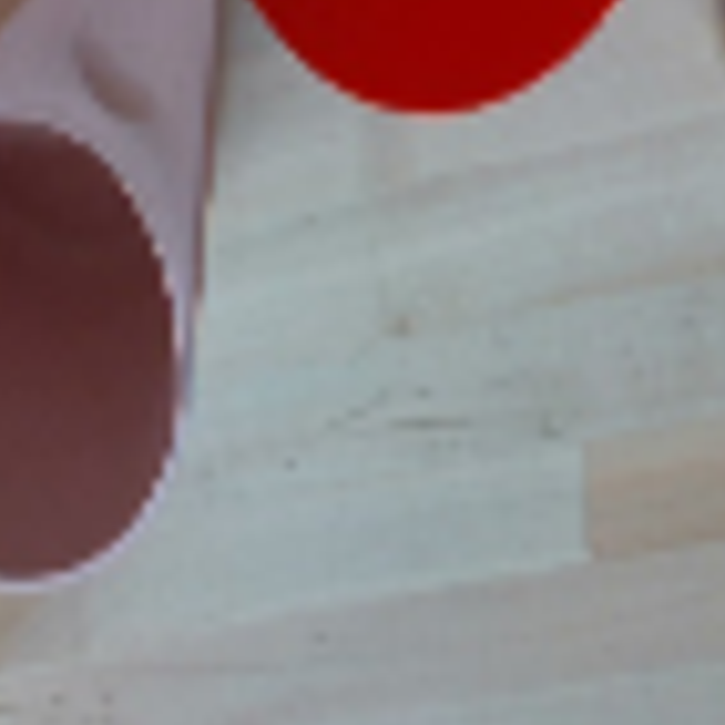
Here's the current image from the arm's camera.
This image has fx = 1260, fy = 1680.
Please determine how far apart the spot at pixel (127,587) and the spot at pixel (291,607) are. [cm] 5.3 cm.
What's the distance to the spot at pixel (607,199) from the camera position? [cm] 35.9 cm.
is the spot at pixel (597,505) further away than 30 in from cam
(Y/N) N.
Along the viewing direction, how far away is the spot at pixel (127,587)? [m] 0.405 m.
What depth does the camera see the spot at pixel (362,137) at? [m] 0.350 m.
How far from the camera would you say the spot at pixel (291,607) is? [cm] 41.0 cm.
